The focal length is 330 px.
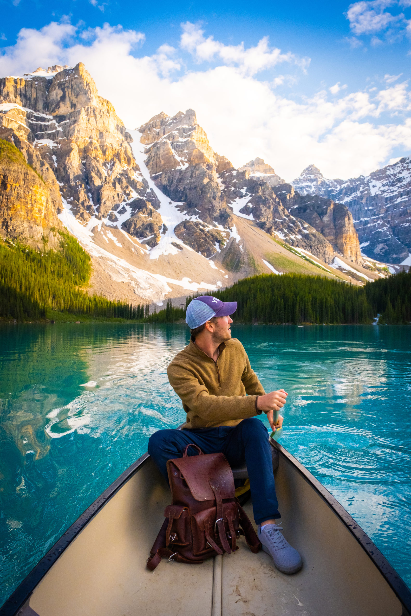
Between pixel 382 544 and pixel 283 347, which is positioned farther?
pixel 283 347

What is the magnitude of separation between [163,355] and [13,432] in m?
14.9

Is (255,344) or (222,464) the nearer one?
(222,464)

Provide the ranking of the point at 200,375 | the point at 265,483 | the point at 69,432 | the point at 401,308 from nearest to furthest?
the point at 265,483
the point at 200,375
the point at 69,432
the point at 401,308

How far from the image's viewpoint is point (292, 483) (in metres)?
3.35

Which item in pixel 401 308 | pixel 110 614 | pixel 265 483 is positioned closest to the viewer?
pixel 110 614

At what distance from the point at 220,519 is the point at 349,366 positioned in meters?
16.1

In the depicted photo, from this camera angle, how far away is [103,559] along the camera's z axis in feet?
8.07

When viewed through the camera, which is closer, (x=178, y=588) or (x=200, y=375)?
(x=178, y=588)

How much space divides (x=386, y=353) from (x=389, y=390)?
12.2 meters

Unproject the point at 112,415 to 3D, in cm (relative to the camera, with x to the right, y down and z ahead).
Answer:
(-258, 299, 913)

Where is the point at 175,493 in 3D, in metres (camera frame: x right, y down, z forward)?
(-0.26, 1.62, 2.87)

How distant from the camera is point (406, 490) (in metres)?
4.89

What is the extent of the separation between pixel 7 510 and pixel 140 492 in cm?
257

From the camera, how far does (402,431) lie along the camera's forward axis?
770 centimetres

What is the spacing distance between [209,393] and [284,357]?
61.2 feet

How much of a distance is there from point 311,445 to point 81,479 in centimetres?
444

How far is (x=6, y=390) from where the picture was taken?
11352 mm

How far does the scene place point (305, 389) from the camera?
11930 millimetres

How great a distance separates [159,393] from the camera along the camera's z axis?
1188cm

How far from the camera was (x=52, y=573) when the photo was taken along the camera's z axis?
192cm

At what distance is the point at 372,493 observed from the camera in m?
4.75

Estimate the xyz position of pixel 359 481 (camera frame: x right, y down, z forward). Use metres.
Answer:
(2.39, 2.69, 5.08)
